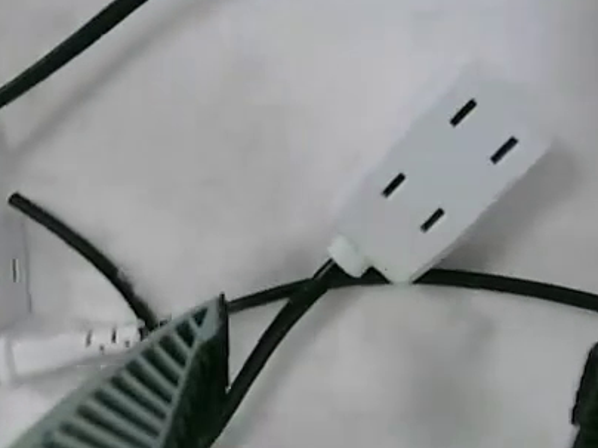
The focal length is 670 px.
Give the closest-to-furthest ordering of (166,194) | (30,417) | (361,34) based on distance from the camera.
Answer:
(361,34) < (166,194) < (30,417)

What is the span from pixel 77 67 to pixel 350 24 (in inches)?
2.95

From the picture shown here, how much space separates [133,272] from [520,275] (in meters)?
0.107

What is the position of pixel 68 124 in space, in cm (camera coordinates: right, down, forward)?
(-6.5, -2.8, 18.5)

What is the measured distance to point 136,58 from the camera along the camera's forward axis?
176mm

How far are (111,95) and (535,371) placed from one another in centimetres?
13.5

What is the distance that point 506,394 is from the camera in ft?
0.607

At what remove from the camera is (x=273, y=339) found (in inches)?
7.37

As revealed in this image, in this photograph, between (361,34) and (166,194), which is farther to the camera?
(166,194)

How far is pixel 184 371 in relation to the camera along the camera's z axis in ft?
0.336

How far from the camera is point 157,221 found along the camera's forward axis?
0.619 feet

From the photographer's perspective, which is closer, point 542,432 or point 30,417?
point 542,432

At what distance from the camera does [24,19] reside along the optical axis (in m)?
0.178

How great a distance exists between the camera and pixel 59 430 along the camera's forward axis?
0.295 feet

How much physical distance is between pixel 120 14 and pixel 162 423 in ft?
0.364

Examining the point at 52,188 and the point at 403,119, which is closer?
the point at 403,119

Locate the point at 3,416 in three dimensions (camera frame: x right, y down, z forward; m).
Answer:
(-0.098, 0.064, 0.220)

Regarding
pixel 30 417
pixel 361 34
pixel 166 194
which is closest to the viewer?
pixel 361 34

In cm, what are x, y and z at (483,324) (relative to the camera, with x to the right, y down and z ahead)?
(4.8, 2.6, 18.0)

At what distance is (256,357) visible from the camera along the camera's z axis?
190 millimetres

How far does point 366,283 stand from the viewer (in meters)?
0.182

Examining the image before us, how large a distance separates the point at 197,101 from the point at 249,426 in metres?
0.098

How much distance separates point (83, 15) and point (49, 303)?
8.8 centimetres
